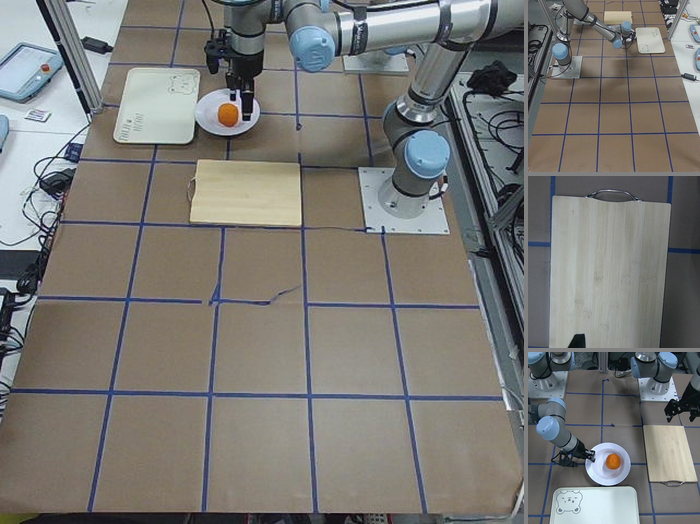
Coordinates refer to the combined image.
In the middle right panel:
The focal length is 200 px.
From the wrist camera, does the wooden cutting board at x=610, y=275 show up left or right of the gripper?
left
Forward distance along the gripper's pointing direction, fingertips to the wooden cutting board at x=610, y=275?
around 26.2 centimeters
